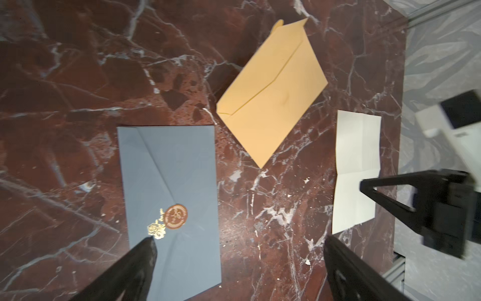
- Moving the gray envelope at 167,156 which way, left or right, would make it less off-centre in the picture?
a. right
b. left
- a.
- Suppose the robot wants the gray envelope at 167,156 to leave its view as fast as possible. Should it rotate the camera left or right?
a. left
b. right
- b.
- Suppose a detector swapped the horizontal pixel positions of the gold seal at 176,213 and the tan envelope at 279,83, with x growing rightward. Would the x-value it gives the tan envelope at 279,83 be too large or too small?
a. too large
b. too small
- b.
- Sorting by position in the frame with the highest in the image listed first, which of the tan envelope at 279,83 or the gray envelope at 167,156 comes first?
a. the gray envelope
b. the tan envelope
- b.
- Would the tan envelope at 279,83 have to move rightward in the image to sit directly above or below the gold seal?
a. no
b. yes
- a.
